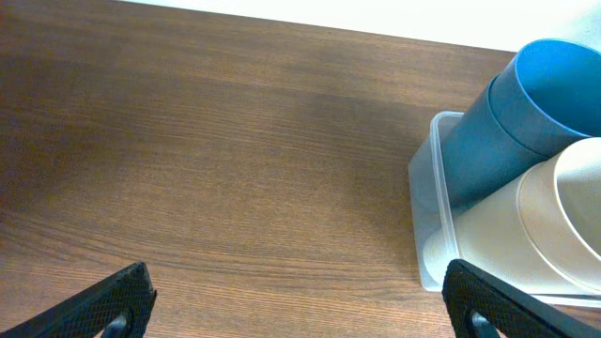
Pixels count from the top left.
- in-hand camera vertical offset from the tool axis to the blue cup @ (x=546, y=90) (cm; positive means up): +2.0
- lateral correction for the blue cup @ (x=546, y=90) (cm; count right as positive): +20.9
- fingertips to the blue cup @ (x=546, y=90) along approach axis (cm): 19.0
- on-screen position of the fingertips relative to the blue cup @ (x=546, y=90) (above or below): below
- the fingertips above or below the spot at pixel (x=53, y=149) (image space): below
